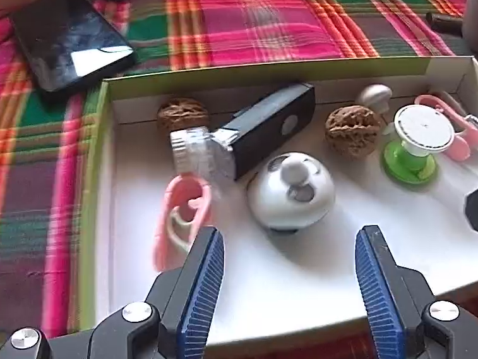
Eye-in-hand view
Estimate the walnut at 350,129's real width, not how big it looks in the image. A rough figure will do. Just about 3 cm.
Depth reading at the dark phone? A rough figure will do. 26 cm, roughly.
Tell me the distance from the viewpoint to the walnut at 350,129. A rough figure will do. The camera is 20 cm from the walnut at 350,129.
